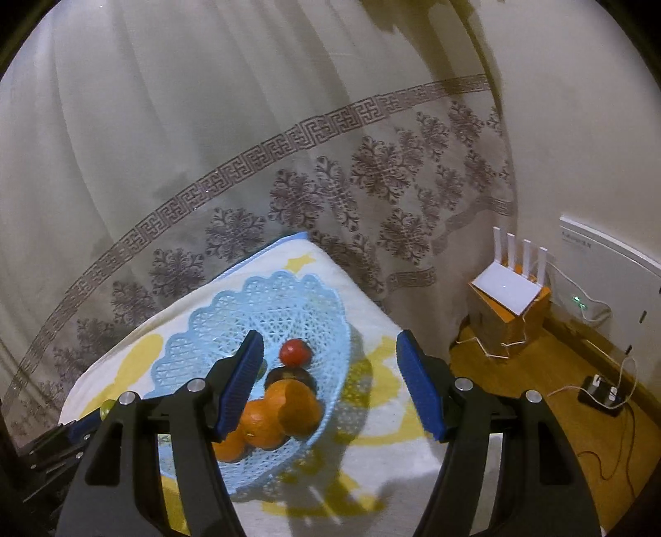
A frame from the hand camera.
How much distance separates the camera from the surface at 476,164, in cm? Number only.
64.4

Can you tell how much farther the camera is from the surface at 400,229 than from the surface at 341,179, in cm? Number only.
10.4

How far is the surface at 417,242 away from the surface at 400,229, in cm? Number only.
4.9

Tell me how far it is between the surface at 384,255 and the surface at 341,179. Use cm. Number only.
21.7

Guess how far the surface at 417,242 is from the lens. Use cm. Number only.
53.5

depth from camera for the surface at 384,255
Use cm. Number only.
56.7

